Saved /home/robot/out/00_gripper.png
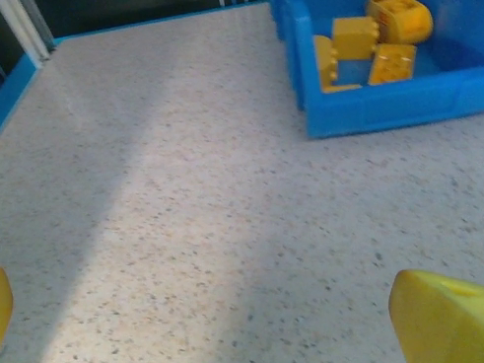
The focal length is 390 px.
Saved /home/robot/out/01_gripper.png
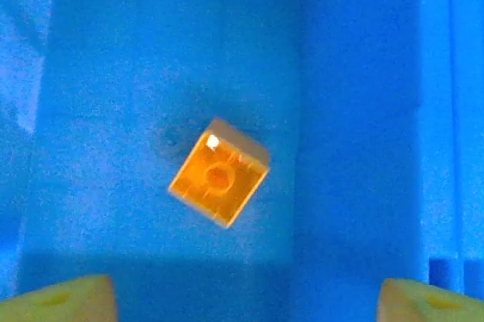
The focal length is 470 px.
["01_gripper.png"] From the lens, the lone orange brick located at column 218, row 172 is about 20.7 centimetres away.
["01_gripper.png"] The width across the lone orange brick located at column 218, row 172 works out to 3.3 centimetres.
